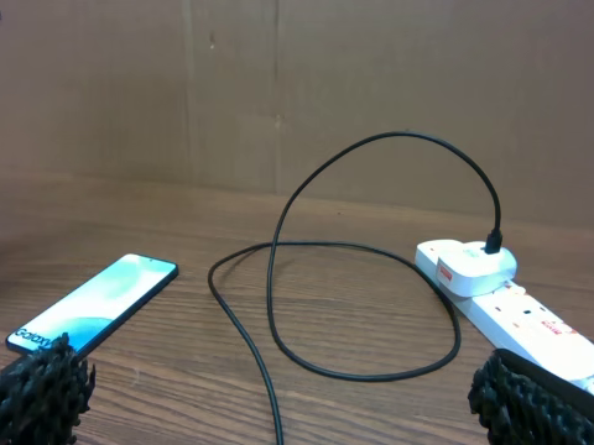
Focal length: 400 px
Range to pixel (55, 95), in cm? ~68 cm
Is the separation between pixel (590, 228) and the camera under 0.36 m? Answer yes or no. no
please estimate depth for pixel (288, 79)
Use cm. ~58 cm
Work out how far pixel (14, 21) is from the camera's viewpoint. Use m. ~0.64 m
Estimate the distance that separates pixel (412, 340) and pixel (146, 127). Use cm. ~53 cm
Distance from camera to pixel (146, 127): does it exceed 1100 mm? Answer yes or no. no
